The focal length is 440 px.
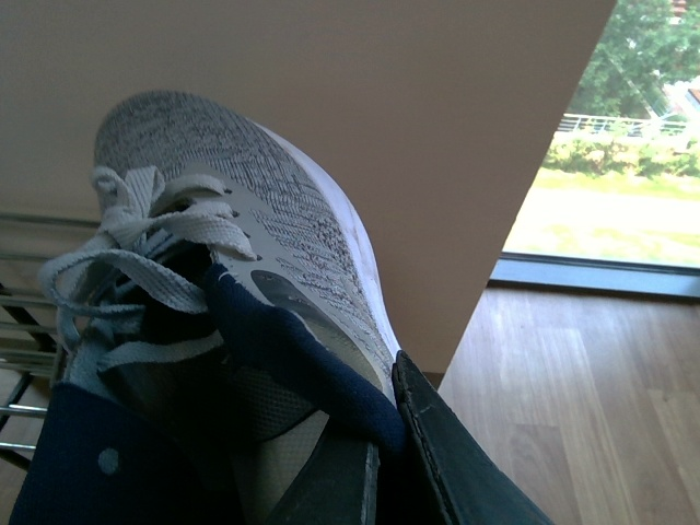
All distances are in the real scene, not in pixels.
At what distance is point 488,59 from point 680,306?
3.246 ft

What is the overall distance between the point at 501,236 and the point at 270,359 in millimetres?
499

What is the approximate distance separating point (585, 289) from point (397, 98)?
0.85 metres

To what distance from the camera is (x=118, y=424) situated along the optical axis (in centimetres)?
11.1

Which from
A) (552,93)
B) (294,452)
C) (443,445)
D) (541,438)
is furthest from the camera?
(541,438)

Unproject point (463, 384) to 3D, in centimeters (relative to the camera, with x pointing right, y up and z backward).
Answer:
(23.2, -24.0, -89.4)

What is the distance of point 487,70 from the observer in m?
0.38

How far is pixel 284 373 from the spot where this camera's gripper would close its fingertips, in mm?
30

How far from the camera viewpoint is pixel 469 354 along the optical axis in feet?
3.07

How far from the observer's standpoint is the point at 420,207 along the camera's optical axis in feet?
1.66

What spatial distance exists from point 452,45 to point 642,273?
3.180 ft

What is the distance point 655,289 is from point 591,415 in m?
0.39

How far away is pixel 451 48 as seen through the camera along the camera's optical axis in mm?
373

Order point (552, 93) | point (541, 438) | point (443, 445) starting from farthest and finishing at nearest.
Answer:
point (541, 438) → point (552, 93) → point (443, 445)

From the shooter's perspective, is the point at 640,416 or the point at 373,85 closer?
the point at 373,85

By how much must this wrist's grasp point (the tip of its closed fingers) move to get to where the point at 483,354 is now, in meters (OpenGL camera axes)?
(0.280, -0.166, -0.837)

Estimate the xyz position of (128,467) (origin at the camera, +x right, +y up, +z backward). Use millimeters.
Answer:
(-57, -51, -110)

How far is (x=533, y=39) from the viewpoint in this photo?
0.36m

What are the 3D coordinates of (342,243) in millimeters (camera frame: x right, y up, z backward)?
(-2, 8, -143)

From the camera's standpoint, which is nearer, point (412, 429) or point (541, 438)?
point (412, 429)

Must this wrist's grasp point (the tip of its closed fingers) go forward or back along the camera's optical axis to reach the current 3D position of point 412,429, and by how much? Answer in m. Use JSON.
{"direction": "back", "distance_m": 0.028}

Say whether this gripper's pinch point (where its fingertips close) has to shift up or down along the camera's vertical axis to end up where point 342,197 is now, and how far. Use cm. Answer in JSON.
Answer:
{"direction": "up", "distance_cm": 5.0}

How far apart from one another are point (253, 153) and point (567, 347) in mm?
968

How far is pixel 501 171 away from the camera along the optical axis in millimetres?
463

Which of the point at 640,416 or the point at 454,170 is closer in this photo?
the point at 454,170

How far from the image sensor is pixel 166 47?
386mm

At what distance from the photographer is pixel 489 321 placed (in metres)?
0.99
